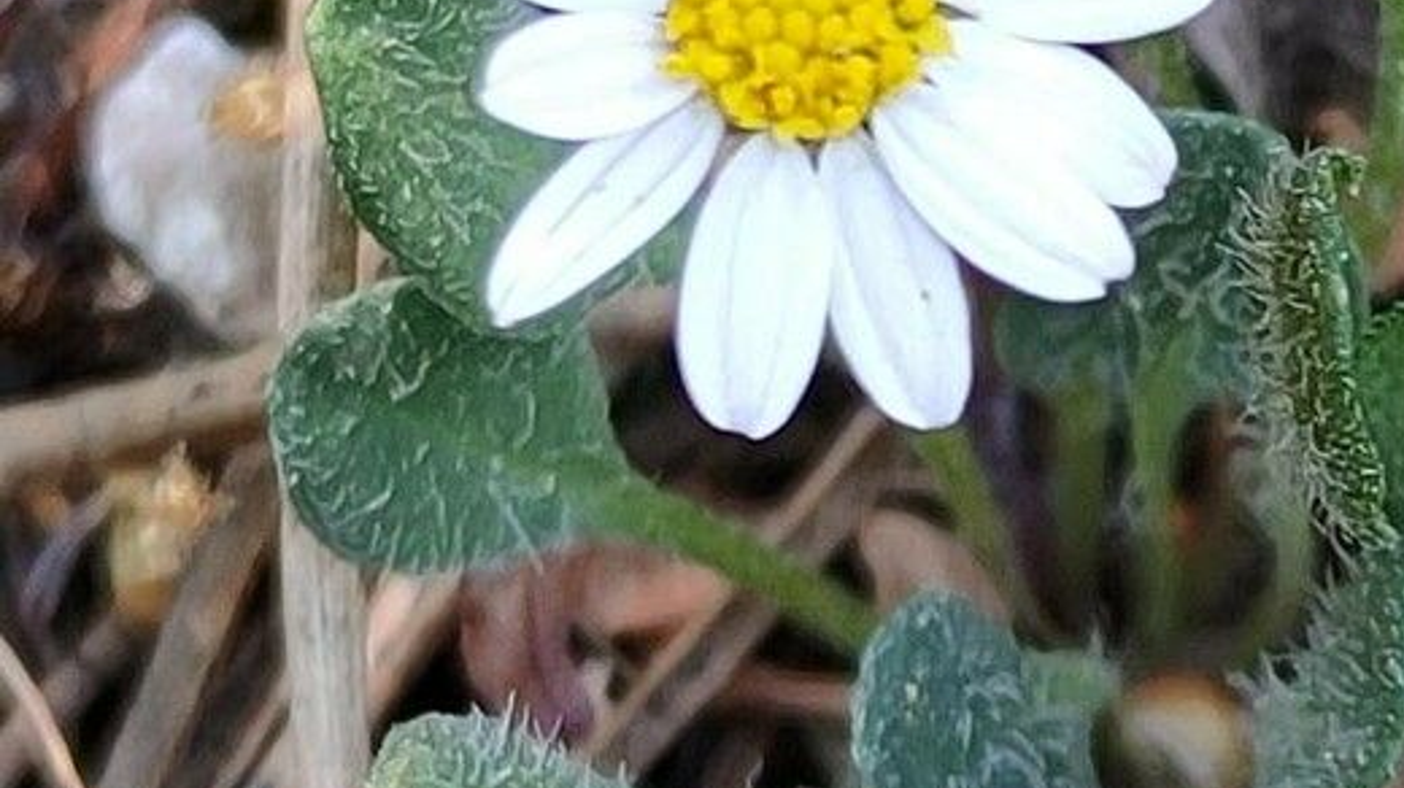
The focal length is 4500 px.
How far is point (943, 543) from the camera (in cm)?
9.6
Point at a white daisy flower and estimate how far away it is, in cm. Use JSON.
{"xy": [824, 36], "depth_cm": 8.0}
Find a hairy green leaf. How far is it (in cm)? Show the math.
Location: (492, 454)
Opposite edges: (276, 373), (870, 616)
Size in the image = √((870 - 276)² + (616 - 373)²) = 642 px
Real size ≈ 1.2 cm
Depth = focal length · real size / size in the image = 4500 · 1.2 / 642 = 8.4 cm
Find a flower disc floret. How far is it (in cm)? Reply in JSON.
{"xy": [805, 1], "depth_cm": 8.0}
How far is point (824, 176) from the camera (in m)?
0.080
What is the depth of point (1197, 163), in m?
0.085
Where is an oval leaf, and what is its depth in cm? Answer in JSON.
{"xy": [430, 114], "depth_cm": 8.0}
